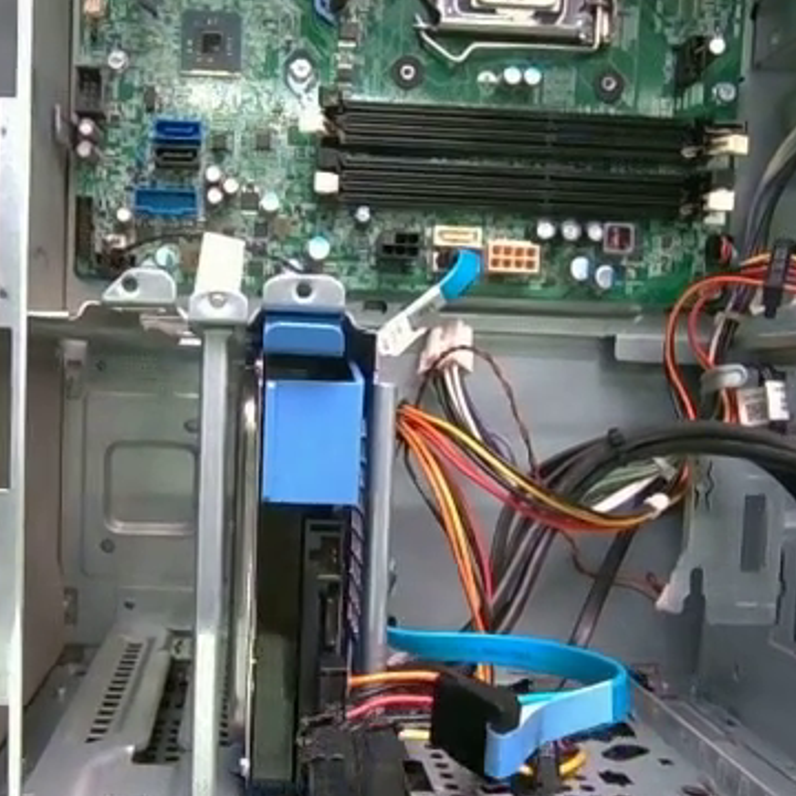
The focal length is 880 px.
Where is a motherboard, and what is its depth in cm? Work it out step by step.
Location: (372, 85)
Opposite edges: (74, 99), (737, 99)
Apparent size = 737 - 74 = 663 px
Actual size ≈ 24.9 cm
Distance from the camera = focal length · actual size / apparent size = 880 · 24.9 / 663 = 33.0 cm
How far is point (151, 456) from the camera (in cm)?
34.6
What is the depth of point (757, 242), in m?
0.326
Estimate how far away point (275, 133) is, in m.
0.325
